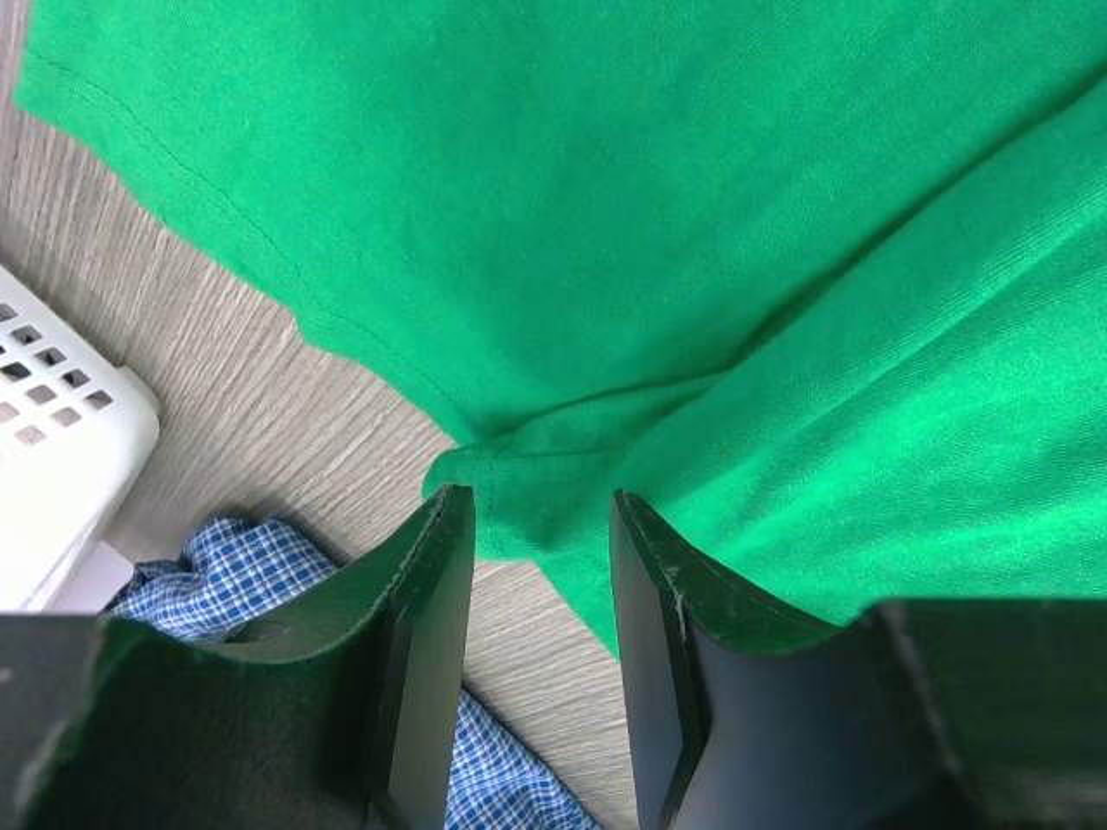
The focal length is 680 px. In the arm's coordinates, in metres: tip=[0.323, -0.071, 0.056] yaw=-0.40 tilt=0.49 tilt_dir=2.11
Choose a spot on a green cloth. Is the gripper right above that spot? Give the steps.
Green cloth: pixel (751, 263)
Going straight down, the gripper lands at: (584, 435)
Error right in the picture ≈ 0.033 m
Error up in the picture ≈ 0.050 m
Picture right, in the arm's axes = (cos(yaw), sin(yaw)) = (cos(-0.40), sin(-0.40)) = (0.921, -0.389)
Picture up, in the arm's axes = (-sin(yaw), cos(yaw)) = (0.389, 0.921)
Move = error right × picture right + error up × picture up = 0.033 × (0.921, -0.389) + 0.050 × (0.389, 0.921) = (0.050, 0.033) m
New position = tip + move = (0.323, -0.071) + (0.050, 0.033) = (0.373, -0.038) m
Length of the move = √(0.050² + 0.033²) = 0.060 m
Lined up (within 0.02 m)? 0.060 ≥ 0.02, so no
